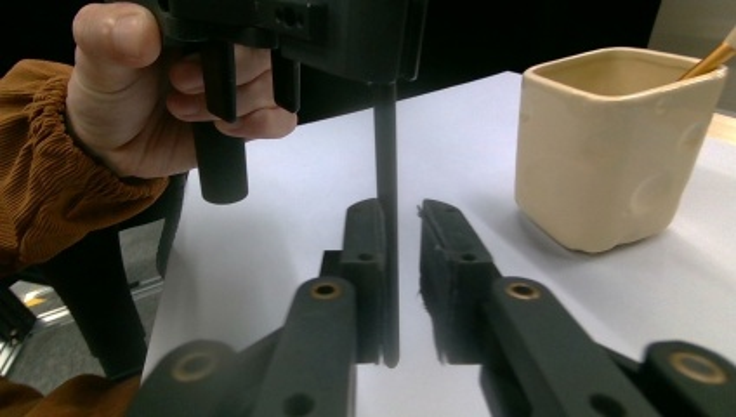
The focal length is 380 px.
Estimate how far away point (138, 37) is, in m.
0.123
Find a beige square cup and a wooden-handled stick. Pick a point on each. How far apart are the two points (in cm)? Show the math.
Beige square cup: at (610, 146), depth ~ 20.2 cm
Wooden-handled stick: at (712, 59), depth ~ 19.9 cm
Gap across the image ~ 6.9 cm
Depth gap = 20.2 - 19.9 = 0.3 cm
Straight-line distance = sqrt(gap across the image**2 + depth gap**2) = sqrt(6.9**2 + 0.3**2) = 6.9 cm
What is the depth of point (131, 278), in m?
1.397
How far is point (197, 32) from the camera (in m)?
0.107
